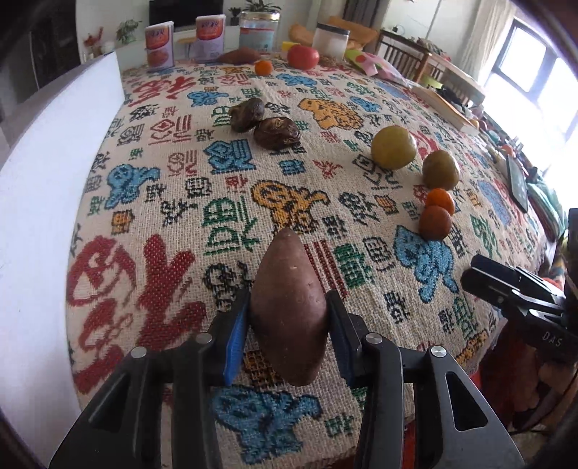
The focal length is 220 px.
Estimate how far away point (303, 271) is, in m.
0.11
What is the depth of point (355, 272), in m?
0.15
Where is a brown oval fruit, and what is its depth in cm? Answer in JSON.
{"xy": [288, 316], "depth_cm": 9.2}
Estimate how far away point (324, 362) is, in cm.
11.5
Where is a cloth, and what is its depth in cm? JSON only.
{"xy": [179, 219], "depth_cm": 15.0}
